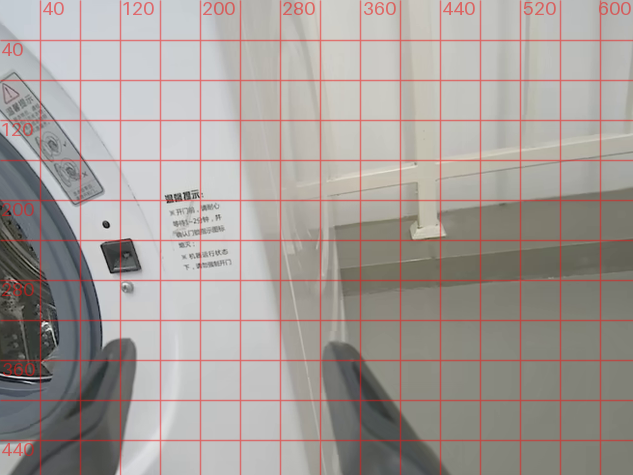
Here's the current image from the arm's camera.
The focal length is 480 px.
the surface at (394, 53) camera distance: 99.3 cm.
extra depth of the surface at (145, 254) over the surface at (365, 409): 19.0 cm.
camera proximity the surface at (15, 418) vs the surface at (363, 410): The surface at (363, 410).
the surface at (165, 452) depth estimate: 32.3 cm.
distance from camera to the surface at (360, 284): 104.3 cm.
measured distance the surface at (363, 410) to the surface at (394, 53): 99.4 cm.
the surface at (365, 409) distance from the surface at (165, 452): 29.4 cm.
